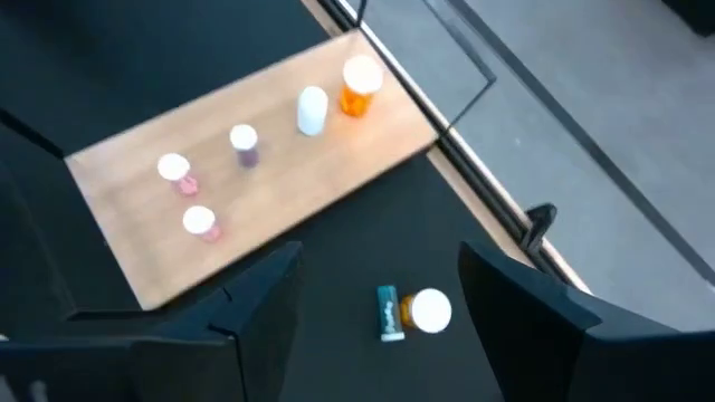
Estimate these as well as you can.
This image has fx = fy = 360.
From the look of it, the teal box seen at 389,310 is 43.4 cm from the camera.
In camera coordinates, the orange bottle seen at 358,86 has a depth of 40.9 cm.
From where the picture was taken, the spot at 350,112 is about 46.2 cm away.
The vector from the teal box seen at 389,310 to the orange bottle seen at 358,86 has a length of 26.5 cm.
